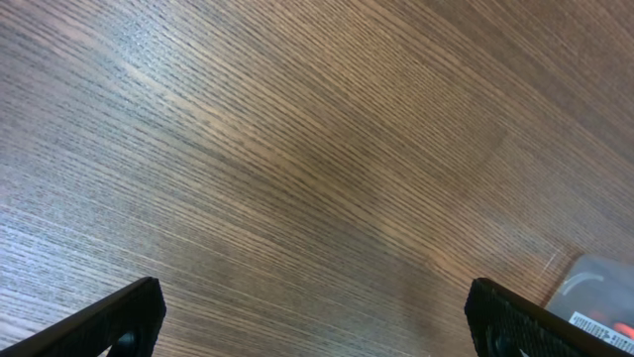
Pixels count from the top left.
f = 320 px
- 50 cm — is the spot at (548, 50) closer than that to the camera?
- Yes.
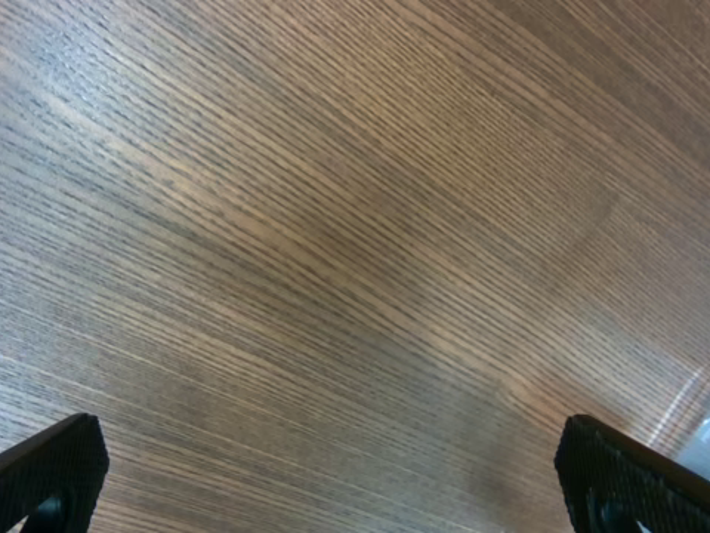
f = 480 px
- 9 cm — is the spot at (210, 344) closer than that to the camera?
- No.
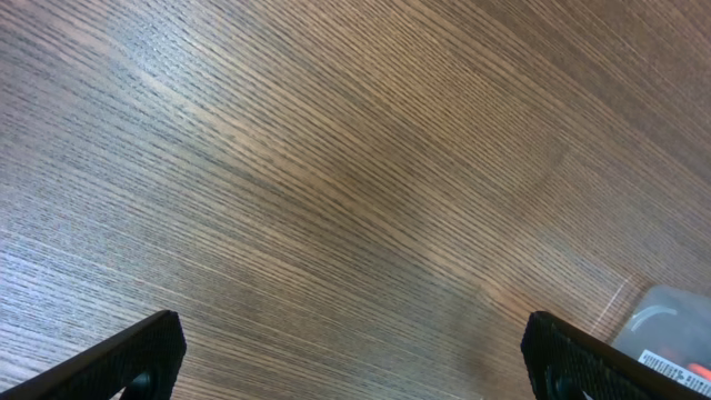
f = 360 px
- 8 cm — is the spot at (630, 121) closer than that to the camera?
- No.
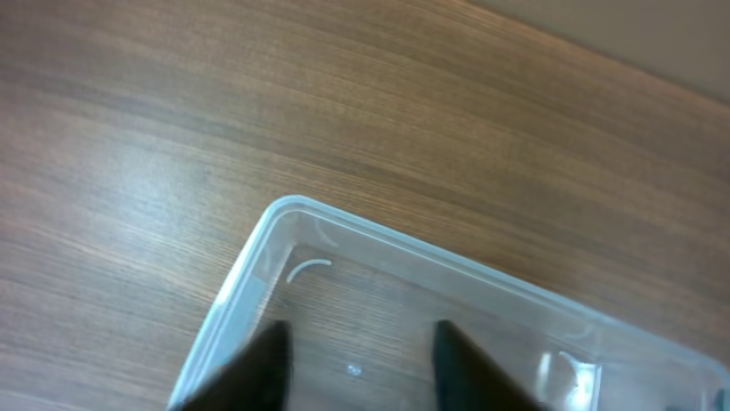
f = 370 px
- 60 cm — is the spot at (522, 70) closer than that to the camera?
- Yes.
